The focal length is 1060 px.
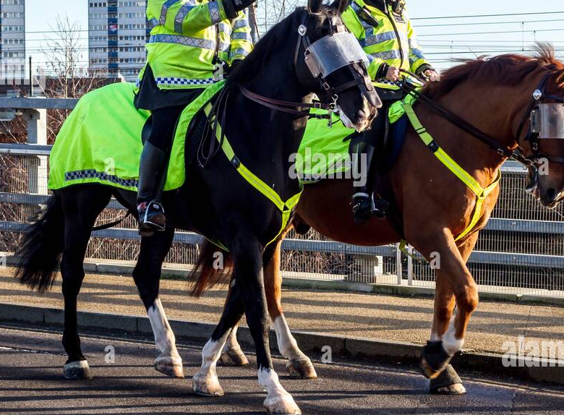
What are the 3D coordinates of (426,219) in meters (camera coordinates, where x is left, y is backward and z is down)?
(-1.02, -7.50, 0.08)

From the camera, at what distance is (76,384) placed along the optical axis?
7679mm

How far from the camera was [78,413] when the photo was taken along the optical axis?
267 inches

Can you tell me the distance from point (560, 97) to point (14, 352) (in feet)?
15.7

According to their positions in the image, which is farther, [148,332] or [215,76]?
[148,332]

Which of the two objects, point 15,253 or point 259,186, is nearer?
point 259,186

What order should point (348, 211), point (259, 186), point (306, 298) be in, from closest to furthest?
point (259, 186)
point (348, 211)
point (306, 298)

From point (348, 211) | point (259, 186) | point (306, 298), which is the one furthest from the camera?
point (306, 298)

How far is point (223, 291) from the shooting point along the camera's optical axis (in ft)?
37.9

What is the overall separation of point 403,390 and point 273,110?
228 centimetres

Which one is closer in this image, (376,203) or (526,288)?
(376,203)

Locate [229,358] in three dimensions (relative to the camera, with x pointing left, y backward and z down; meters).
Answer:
(0.42, -8.50, 1.20)

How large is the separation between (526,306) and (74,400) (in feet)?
17.2

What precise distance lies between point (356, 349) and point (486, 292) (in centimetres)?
266

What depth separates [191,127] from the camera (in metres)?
7.43

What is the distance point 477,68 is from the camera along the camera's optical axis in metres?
7.79

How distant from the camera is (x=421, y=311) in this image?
10.4 meters

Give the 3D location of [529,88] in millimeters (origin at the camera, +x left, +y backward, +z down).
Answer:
(-1722, -7338, -828)

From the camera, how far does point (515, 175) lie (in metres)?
11.2

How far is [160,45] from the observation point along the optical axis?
25.6 feet

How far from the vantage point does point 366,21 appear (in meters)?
8.47

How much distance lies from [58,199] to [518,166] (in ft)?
15.0

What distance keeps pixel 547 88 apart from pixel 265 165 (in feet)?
6.55
